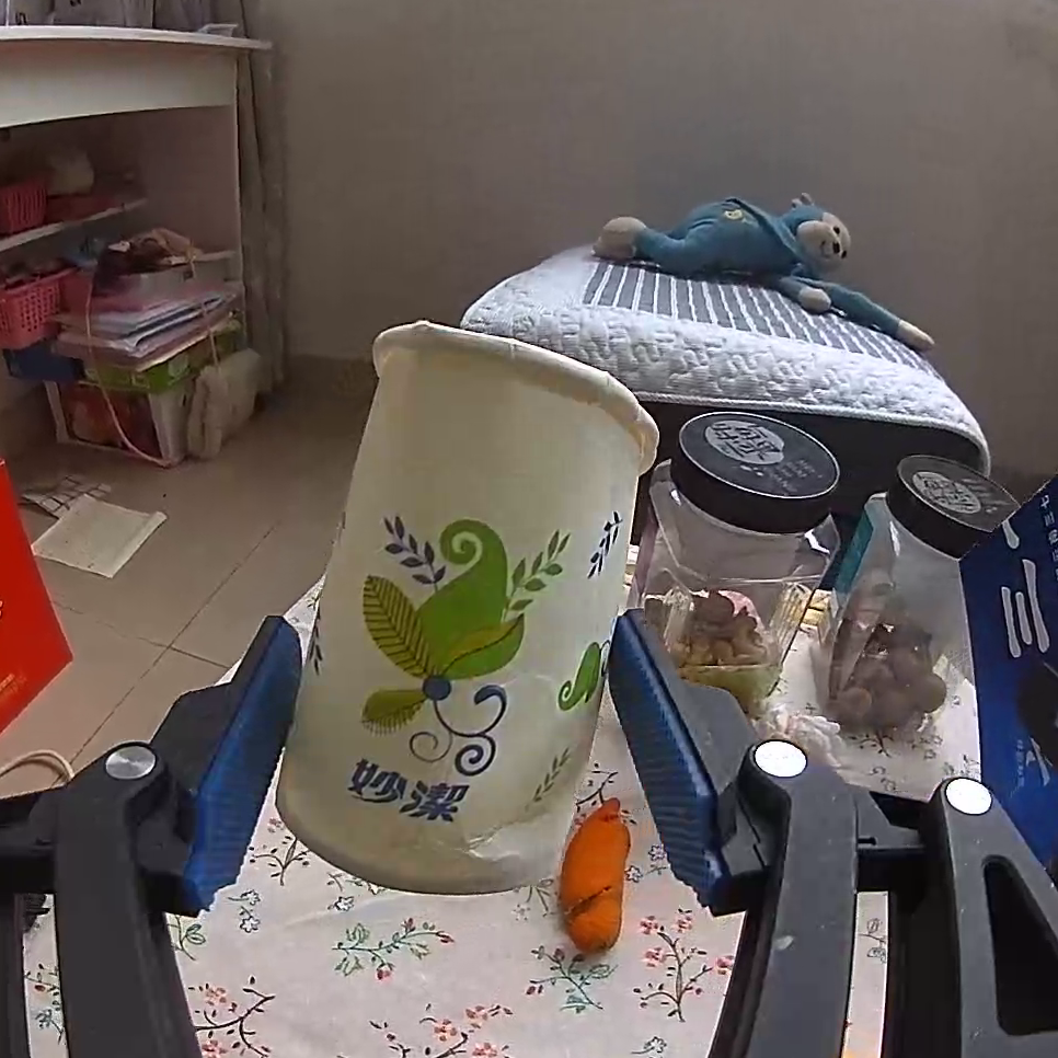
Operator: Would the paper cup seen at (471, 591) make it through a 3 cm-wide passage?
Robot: No
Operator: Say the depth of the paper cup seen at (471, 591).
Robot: 8.4 cm
